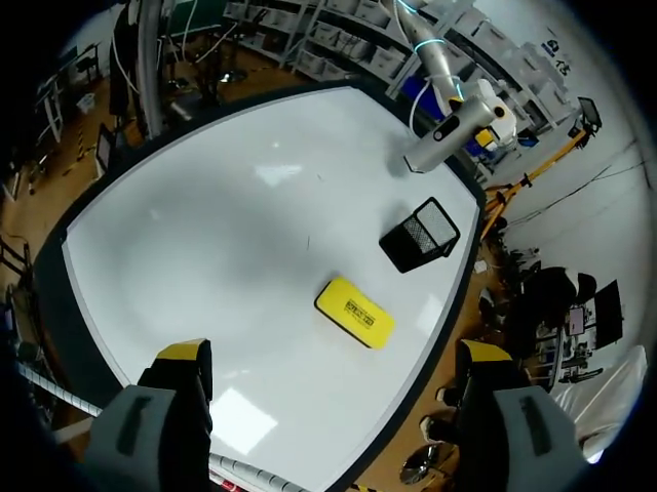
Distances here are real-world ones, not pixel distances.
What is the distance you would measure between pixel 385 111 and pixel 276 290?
634 mm

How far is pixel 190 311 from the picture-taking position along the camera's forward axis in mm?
214

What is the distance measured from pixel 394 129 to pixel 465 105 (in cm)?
34.6

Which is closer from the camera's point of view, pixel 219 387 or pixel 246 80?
pixel 219 387

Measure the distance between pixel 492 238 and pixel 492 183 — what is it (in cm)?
78.4

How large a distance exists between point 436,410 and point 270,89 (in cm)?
302.7

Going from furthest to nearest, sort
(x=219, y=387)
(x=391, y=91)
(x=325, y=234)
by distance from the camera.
1. (x=391, y=91)
2. (x=325, y=234)
3. (x=219, y=387)

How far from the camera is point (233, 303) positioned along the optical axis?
24.0 centimetres

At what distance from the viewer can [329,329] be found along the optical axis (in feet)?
0.895

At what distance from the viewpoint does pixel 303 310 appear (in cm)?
27.0

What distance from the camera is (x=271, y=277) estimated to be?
0.271 metres

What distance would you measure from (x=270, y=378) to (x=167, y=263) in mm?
196

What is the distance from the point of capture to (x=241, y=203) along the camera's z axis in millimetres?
291

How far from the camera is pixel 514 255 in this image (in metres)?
2.028

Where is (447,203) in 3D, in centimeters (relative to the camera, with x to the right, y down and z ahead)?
(29.3, -12.3, 49.7)

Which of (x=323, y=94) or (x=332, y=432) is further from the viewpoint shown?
(x=323, y=94)

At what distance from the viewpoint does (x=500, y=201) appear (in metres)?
1.351

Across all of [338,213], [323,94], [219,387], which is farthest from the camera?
[323,94]

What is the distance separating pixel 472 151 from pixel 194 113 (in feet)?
6.541

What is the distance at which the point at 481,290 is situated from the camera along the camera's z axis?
1.655 meters

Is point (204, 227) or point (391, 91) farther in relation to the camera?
point (391, 91)

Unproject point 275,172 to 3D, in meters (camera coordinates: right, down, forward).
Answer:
(-0.096, -0.130, 0.333)

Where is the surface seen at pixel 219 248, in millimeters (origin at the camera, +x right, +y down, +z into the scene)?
(-151, -3, 256)
